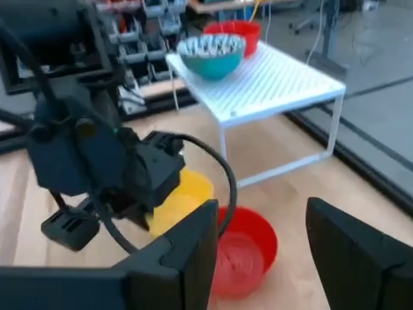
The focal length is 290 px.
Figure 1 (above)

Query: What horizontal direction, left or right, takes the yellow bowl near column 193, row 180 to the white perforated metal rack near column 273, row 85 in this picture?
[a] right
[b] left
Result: [a]
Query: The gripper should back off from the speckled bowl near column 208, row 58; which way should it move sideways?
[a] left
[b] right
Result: [b]
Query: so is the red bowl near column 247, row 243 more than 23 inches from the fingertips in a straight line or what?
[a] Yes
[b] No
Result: [b]
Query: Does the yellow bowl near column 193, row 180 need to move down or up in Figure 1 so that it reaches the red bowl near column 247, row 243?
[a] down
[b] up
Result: [a]
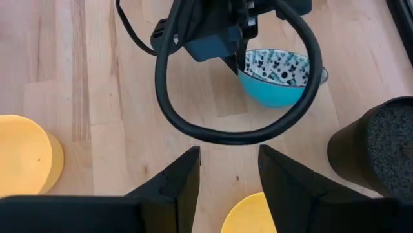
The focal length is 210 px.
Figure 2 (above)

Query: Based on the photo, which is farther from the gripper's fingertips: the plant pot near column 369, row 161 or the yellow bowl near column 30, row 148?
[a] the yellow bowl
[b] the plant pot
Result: [a]
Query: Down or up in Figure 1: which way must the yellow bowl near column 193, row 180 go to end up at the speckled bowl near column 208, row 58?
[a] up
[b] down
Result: [a]
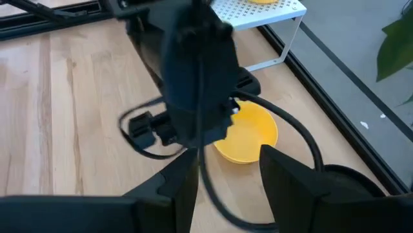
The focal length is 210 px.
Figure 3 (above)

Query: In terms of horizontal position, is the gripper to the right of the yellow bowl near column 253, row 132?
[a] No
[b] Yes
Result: [a]
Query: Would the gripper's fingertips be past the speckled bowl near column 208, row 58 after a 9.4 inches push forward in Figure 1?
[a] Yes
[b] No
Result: [b]
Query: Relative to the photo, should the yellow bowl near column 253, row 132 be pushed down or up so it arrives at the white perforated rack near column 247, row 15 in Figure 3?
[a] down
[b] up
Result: [b]
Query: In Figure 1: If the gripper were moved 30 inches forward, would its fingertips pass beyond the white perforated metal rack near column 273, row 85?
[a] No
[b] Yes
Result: [b]
